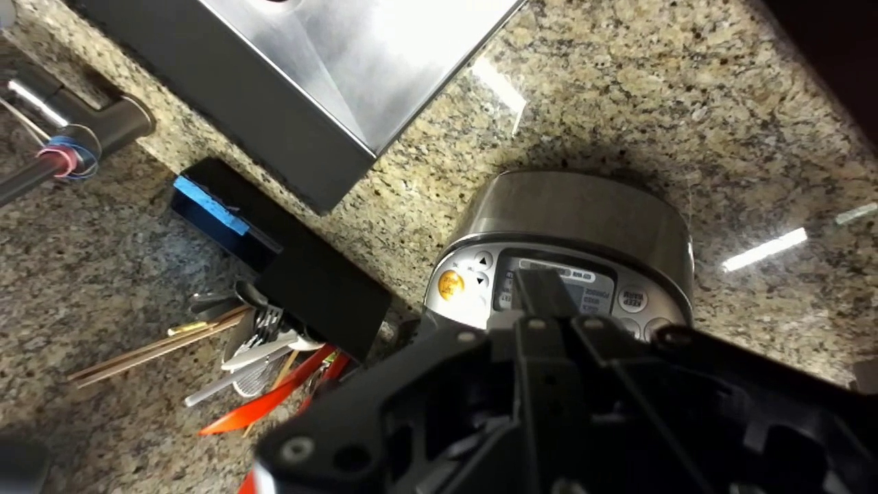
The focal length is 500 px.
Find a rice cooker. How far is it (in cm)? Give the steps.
Pixel: (577, 224)
Opposite edges: (447, 244), (692, 260)
Size in pixels = √((692 − 447)² + (260 − 244)²) = 246 px
True size ≈ 20.1 cm
Distance = focal length × true size / size in pixels = 500 × 20.1 / 246 = 40.9 cm
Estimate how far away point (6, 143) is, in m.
0.57
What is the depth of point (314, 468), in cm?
8.2
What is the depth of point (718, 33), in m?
0.38
